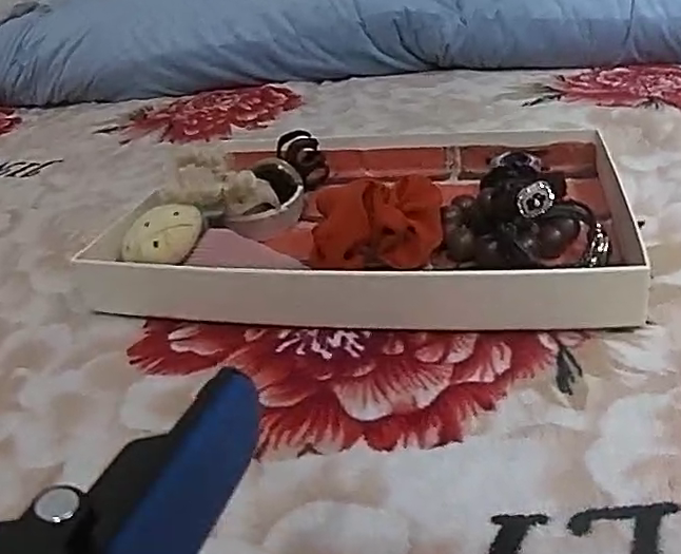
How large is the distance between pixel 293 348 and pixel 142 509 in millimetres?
257

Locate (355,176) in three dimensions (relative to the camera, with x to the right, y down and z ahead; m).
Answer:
(0.012, -0.083, 0.544)

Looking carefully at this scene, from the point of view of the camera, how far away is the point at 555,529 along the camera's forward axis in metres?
0.205

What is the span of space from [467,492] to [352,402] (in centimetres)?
7.5

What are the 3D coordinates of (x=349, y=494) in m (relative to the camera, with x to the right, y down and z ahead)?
(0.000, 0.083, 0.241)

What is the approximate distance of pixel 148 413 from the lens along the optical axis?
0.302 metres

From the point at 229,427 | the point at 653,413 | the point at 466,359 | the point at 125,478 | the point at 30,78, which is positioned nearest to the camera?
the point at 125,478

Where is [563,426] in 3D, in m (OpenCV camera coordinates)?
(0.088, 0.064, 0.252)

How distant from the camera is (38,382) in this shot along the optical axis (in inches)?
13.15

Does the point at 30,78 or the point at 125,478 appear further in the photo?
the point at 30,78

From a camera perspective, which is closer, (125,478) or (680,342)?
(125,478)

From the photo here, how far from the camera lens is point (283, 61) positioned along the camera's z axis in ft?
3.041

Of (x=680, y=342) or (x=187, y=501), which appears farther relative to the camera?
(x=680, y=342)

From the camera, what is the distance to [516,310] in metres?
0.309

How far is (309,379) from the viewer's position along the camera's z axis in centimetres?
31.0

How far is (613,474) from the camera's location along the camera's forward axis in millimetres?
220

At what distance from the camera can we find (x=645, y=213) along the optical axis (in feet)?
1.318

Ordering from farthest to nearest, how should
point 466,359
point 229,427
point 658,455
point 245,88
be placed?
1. point 245,88
2. point 466,359
3. point 658,455
4. point 229,427

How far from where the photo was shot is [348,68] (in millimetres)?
911

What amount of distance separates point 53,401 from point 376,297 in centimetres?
18.3

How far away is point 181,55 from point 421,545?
0.909 meters

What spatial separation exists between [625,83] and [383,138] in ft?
1.243

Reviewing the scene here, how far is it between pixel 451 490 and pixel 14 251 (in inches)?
16.45
